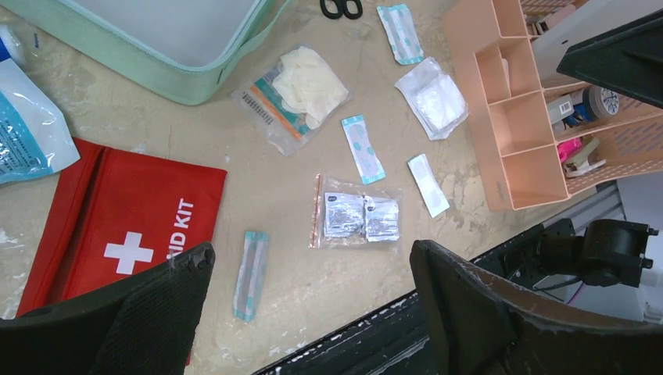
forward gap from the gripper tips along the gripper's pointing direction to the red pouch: 10.9cm
